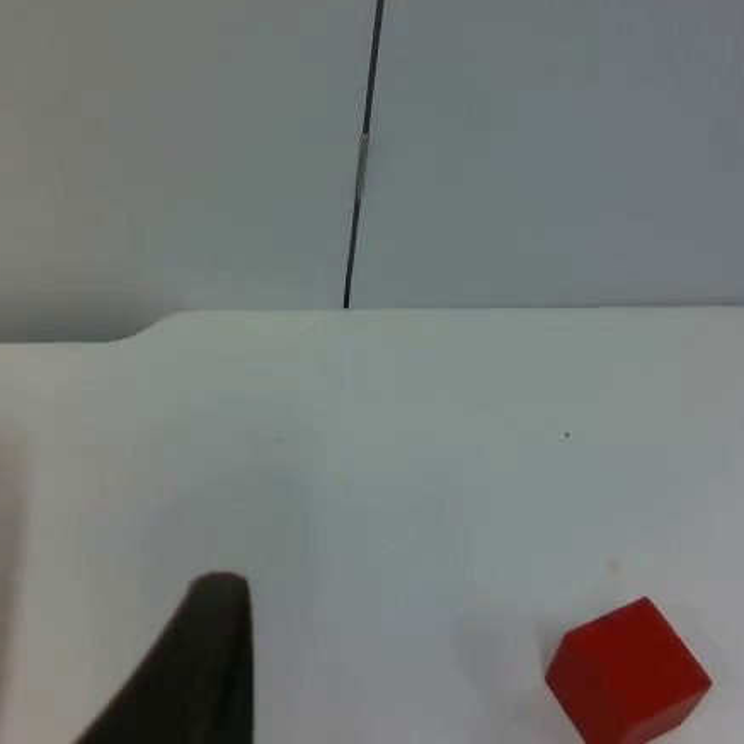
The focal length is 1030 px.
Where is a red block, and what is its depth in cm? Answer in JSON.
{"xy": [627, 669], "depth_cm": 47.6}
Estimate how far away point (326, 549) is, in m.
0.571
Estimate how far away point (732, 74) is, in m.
0.570
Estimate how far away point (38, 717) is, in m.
0.499
